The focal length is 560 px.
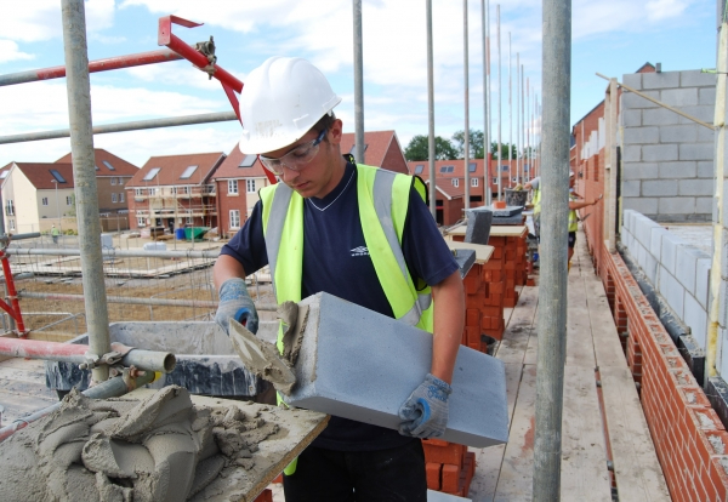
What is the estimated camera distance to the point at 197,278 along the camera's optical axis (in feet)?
80.4

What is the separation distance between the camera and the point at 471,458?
3.26 metres

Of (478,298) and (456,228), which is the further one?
(456,228)

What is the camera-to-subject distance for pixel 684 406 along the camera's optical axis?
2.62 m

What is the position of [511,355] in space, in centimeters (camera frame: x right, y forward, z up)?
(144, 542, -102)

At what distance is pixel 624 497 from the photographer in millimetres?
3047

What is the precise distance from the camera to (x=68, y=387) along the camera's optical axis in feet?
8.97

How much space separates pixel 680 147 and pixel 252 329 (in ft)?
23.9

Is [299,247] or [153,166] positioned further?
[153,166]

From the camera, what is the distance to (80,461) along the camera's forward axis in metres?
1.28

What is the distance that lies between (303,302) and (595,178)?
12.2 m

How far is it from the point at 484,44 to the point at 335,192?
37.5ft

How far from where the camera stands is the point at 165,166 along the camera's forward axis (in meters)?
46.2

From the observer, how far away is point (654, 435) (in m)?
3.64

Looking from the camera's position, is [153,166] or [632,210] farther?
[153,166]

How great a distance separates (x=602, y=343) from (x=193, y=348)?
4.18 m

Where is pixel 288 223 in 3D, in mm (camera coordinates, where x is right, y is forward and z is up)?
(-275, 2016, 99)

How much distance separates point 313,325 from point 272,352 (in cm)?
14

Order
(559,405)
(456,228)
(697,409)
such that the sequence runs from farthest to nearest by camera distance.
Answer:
(456,228) > (697,409) > (559,405)

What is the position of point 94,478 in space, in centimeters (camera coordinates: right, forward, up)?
(-60, 123, -50)

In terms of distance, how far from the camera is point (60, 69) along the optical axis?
3.27 metres

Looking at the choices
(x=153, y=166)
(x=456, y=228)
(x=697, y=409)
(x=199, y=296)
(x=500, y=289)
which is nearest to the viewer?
(x=697, y=409)

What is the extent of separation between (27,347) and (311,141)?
1655mm
